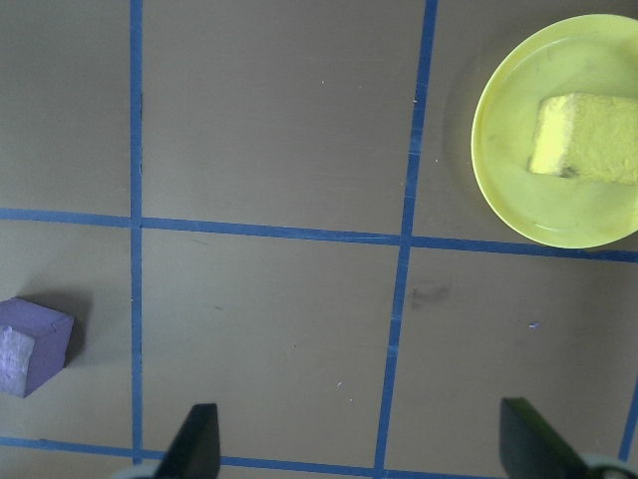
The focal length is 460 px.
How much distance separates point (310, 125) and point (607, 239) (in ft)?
0.887

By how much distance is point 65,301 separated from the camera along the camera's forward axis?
43.6cm

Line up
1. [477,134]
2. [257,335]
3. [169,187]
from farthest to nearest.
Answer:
1. [257,335]
2. [169,187]
3. [477,134]

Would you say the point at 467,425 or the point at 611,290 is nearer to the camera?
the point at 611,290

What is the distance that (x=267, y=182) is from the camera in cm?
40.6

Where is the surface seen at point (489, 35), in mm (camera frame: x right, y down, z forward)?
(136, -166, 375)

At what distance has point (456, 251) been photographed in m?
0.414

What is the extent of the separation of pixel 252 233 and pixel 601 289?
0.320 meters

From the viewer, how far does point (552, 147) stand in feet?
1.157

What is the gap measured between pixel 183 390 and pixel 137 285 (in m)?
0.113

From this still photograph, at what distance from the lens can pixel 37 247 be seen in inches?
16.75

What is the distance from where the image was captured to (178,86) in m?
0.391

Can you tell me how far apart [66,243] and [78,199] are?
4.5cm

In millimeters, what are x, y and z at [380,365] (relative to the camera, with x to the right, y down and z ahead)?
(55, 121, 439)

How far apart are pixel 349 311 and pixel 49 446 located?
0.340 metres

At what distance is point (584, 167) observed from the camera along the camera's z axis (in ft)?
1.097

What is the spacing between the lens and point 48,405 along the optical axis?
459 mm

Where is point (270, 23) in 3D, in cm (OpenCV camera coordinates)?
(-4.3, -17.7, 37.8)

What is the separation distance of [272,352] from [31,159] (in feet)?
0.915

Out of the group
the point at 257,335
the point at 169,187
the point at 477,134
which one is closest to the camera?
the point at 477,134

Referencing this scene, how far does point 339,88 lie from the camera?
0.387 m

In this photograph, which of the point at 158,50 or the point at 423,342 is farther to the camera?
the point at 423,342

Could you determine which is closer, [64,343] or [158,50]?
[158,50]
